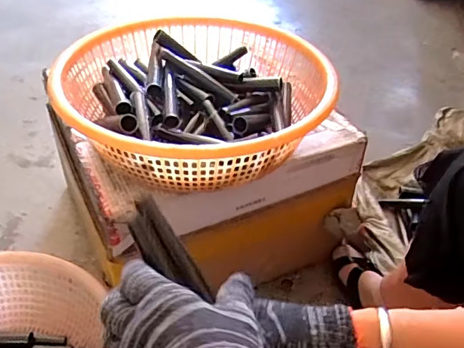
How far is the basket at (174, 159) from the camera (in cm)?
72.7
